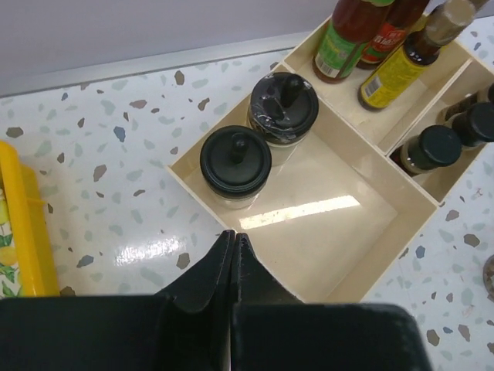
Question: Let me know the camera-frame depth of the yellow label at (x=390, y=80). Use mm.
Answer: 328 millimetres.

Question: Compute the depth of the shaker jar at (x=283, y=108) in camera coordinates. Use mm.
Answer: 263 millimetres.

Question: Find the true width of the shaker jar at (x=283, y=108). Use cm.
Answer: 5.9 centimetres.

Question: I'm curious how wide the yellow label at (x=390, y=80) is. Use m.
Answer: 0.037 metres.

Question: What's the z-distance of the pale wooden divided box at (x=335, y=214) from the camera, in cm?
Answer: 36.6 centimetres.

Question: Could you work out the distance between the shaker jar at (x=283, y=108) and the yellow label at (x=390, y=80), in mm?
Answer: 148 millimetres.

